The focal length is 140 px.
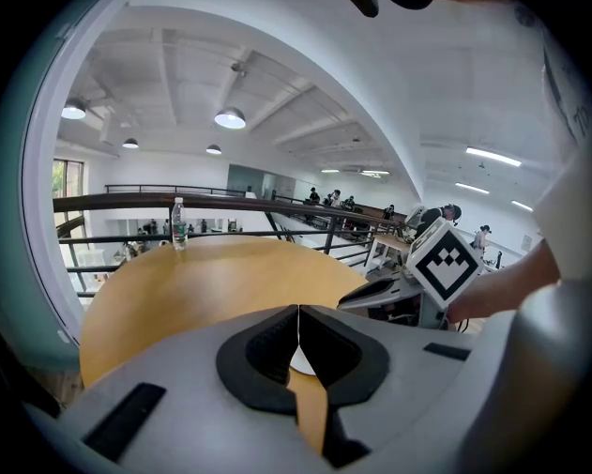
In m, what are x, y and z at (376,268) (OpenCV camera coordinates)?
(1.666, 0.666, 2.666)

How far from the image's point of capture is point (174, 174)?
4.264 meters

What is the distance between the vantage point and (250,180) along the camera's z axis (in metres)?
6.319

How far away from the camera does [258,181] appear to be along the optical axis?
257.03 inches

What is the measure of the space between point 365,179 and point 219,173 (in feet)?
21.535

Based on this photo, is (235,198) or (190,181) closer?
(235,198)

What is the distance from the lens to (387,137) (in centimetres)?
157.9

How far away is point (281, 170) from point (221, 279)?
7.307 m

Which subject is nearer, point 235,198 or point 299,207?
point 235,198

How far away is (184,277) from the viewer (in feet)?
1.244

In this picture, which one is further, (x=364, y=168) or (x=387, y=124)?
(x=364, y=168)

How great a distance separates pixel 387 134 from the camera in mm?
1572

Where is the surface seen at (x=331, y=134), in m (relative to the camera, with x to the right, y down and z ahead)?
(1.244, -3.578, 4.223)

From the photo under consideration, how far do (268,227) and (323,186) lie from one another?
3755 millimetres

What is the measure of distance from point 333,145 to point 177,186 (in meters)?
6.360

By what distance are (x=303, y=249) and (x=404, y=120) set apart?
3.539 m

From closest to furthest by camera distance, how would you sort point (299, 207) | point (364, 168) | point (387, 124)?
1. point (299, 207)
2. point (387, 124)
3. point (364, 168)

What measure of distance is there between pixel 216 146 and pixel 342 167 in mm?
5336

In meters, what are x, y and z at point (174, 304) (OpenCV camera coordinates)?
(-0.305, 0.172, 0.275)

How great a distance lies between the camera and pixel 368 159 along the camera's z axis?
504.7 cm

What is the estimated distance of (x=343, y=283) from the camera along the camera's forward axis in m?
0.536

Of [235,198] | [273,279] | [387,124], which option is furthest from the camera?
[387,124]

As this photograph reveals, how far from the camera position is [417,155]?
294.9 centimetres
